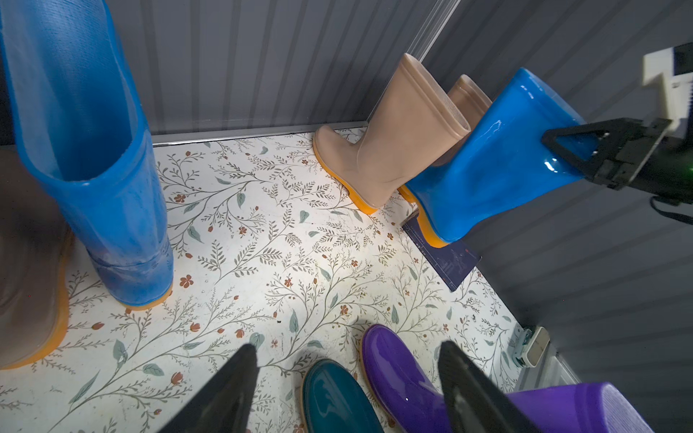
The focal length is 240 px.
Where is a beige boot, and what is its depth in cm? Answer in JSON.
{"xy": [417, 125], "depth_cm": 40.7}
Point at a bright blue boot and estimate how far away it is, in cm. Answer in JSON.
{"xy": [504, 169], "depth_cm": 38.0}
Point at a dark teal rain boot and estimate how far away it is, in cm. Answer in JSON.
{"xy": [338, 409], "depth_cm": 29.8}
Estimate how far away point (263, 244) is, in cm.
41.5
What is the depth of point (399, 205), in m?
0.642
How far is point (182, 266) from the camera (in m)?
0.342
